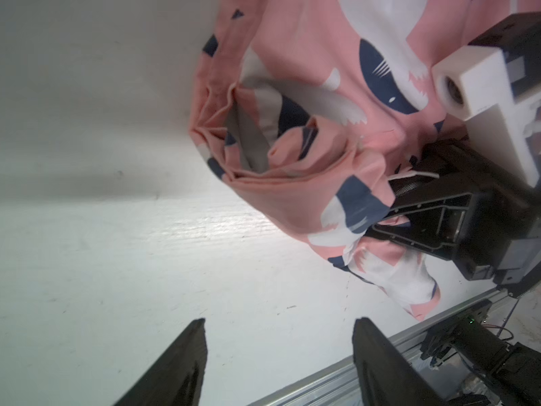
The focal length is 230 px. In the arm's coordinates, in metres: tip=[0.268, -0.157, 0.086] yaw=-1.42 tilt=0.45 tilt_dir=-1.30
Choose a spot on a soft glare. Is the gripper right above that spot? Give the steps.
Soft glare: pixel (208, 225)
Where the gripper would land: (236, 234)
Error right in the picture ≈ -0.017 m
Error up in the picture ≈ 0.012 m
Picture right, in the arm's axes = (cos(yaw), sin(yaw)) = (cos(-1.42), sin(-1.42)) = (0.150, -0.989)
Picture up, in the arm's axes = (-sin(yaw), cos(yaw)) = (0.989, 0.150)
Move = error right × picture right + error up × picture up = -0.017 × (0.150, -0.989) + 0.012 × (0.989, 0.150) = (0.009, 0.019) m
Target = tip + move = (0.268, -0.157) + (0.009, 0.019) = (0.277, -0.138) m
Length of the move = √(0.009² + 0.019²) = 0.021 m
Lined up (within 0.02 m)? 0.021 ≥ 0.02, so no
